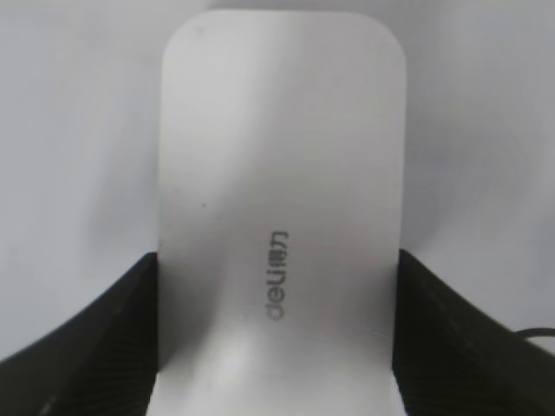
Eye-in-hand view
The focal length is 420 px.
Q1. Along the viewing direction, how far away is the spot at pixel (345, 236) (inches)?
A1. roughly 4.2 inches

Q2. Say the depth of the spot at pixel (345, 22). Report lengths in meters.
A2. roughly 0.107 meters

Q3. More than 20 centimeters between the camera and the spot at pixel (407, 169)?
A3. no

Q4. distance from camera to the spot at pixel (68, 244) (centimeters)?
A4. roughly 13.7 centimeters

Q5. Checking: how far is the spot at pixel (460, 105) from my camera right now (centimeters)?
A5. roughly 12.9 centimeters

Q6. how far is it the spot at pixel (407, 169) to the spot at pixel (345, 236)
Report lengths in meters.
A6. roughly 0.039 meters

